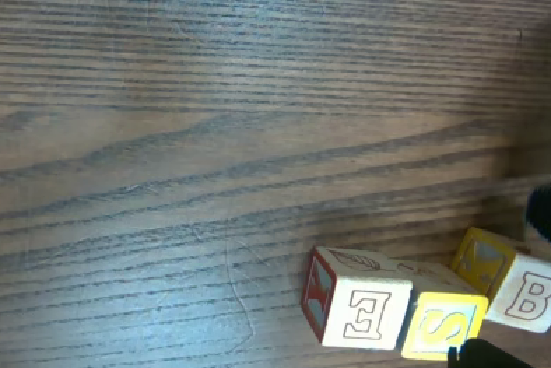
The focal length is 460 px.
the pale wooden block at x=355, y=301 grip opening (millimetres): 40
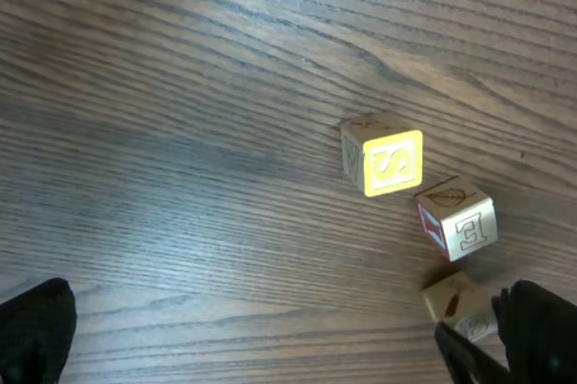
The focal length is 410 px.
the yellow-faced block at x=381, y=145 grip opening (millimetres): 37
